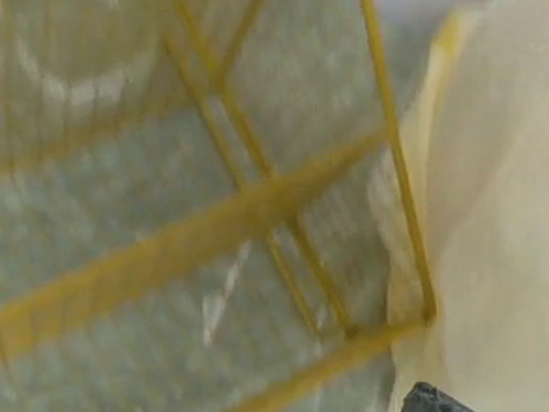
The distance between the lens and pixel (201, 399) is 0.406 m.
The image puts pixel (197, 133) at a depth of 0.442 m.
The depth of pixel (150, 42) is 0.437 m.
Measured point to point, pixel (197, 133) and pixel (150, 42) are 0.054 m apart.
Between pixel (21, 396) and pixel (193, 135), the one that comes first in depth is pixel (21, 396).
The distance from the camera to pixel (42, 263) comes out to 0.399 m.
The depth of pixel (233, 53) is 0.380 m.
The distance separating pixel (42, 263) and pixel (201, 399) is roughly 0.106 m.
